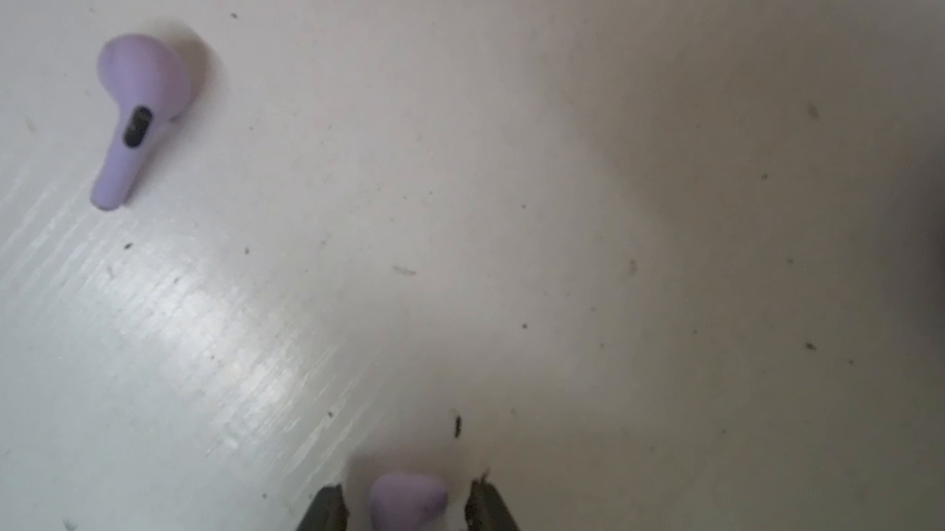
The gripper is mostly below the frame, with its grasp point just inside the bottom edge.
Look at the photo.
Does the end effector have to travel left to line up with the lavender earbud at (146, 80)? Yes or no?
yes
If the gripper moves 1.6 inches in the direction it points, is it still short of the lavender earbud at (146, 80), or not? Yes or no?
no
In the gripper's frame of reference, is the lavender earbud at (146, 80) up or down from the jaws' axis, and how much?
up 3.0 inches
